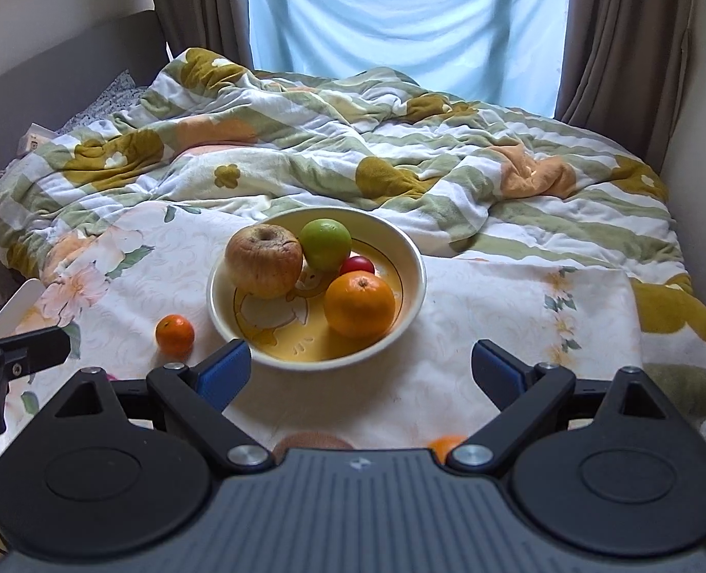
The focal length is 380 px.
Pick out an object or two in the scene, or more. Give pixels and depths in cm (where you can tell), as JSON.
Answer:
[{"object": "cream bowl", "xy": [417, 267], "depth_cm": 33.7}, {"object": "small red fruit", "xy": [358, 265]}, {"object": "wrinkled brown apple", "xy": [264, 259], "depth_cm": 30.8}, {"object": "small tangerine", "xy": [175, 333], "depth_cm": 30.3}, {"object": "large orange", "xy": [360, 304], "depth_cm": 29.3}, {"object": "green apple", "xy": [326, 243], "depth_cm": 34.3}]

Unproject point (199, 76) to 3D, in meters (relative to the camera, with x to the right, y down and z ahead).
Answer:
(-0.477, -0.634, 0.981)

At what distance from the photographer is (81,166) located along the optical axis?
2.718ft

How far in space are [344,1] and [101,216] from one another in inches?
46.27

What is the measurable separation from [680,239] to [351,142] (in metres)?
0.97

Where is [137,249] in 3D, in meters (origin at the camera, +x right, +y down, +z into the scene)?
(-0.265, -0.041, 0.417)

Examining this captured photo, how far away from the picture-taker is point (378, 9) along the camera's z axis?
1.17 meters

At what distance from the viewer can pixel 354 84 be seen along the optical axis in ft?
3.72

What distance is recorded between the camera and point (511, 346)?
12.33 inches

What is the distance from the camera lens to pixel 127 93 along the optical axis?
114.2 cm

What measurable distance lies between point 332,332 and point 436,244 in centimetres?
34.5

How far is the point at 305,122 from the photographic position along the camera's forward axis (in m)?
0.92

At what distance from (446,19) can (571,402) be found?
147.3 centimetres

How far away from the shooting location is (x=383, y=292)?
300 mm

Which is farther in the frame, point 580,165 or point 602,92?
point 602,92

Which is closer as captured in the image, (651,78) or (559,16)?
(651,78)

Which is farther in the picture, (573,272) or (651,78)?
(651,78)

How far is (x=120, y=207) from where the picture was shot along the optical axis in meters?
0.80
